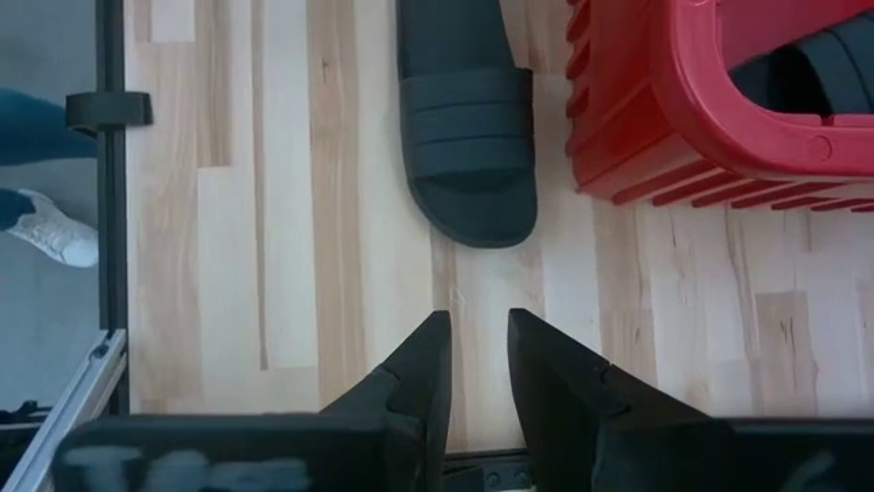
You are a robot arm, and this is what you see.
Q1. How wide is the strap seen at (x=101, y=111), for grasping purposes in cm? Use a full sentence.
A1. Edge to edge, the strap seen at (x=101, y=111) spans 2.6 centimetres.

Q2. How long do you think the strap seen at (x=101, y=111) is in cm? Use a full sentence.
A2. End to end, the strap seen at (x=101, y=111) spans about 6.1 centimetres.

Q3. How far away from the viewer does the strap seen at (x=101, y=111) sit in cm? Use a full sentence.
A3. The camera sees the strap seen at (x=101, y=111) at a depth of 33.2 centimetres.

